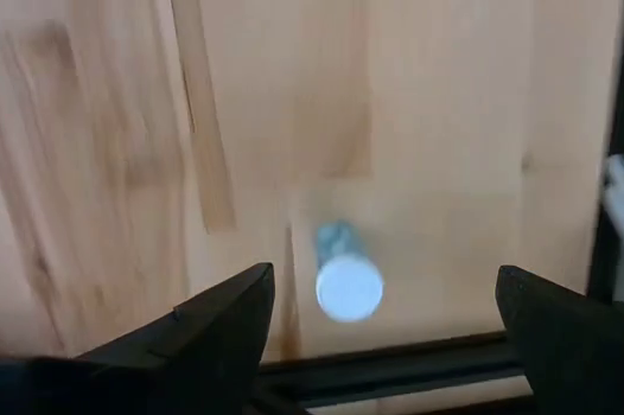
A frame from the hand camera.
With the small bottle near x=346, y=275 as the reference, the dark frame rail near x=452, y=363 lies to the right in the picture.
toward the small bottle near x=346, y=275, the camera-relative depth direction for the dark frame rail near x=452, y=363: closer
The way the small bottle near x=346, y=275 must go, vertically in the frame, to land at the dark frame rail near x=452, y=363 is down.
